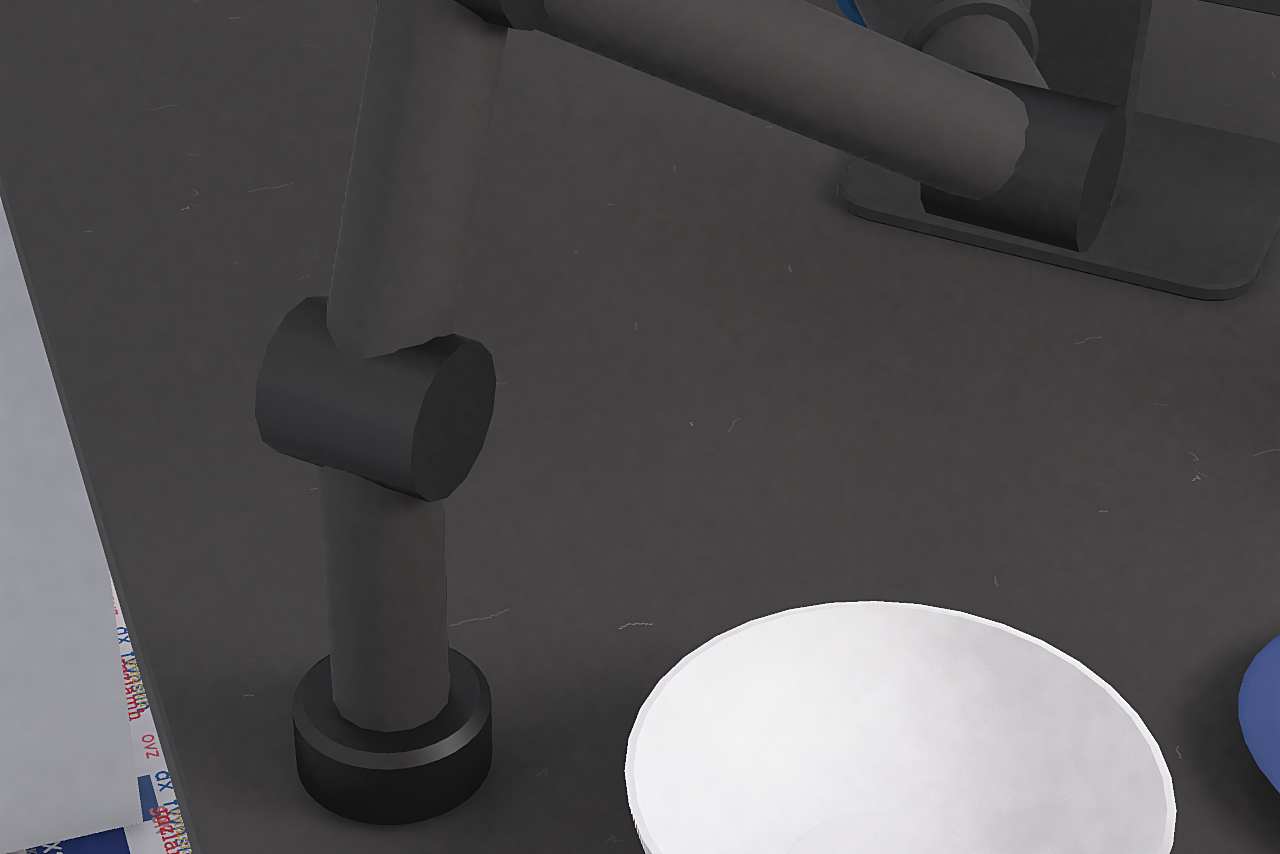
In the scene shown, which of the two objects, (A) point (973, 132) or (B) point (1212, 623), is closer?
(A) point (973, 132)

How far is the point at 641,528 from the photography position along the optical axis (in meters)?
1.00

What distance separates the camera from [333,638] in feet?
2.71

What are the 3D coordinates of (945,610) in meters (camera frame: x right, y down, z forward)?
(0.113, 0.068, 0.866)

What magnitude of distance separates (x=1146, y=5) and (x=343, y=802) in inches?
23.16

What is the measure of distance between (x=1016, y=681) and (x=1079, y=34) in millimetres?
433

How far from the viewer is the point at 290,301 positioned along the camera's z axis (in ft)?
3.74

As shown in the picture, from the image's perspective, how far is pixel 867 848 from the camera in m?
0.84

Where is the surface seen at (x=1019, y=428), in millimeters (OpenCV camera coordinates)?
(172, 1, 1065)

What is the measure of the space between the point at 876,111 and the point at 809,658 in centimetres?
20.5

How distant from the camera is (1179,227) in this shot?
119.9 centimetres

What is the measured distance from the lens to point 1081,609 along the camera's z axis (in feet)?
3.15

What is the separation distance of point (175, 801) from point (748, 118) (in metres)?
1.11

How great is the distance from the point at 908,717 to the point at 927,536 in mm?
141

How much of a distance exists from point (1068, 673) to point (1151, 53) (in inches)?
25.31

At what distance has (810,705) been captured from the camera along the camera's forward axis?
870 mm

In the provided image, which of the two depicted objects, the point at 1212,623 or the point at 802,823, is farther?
the point at 1212,623

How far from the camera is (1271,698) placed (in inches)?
35.17

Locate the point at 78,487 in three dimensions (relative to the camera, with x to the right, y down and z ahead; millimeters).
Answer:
(-456, 49, 1910)

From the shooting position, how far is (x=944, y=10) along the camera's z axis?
90.1 centimetres
